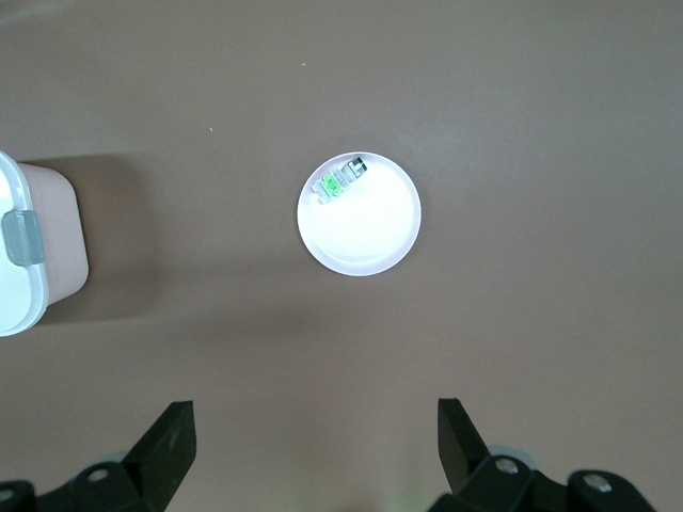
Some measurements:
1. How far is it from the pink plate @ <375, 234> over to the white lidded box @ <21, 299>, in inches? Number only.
18.5
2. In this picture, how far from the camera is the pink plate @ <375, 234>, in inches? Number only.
25.0
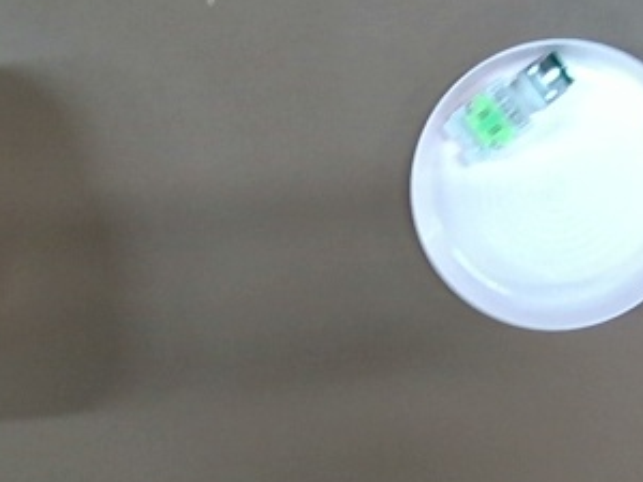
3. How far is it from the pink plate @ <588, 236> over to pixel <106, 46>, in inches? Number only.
13.7
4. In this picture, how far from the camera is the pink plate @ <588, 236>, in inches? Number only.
20.9
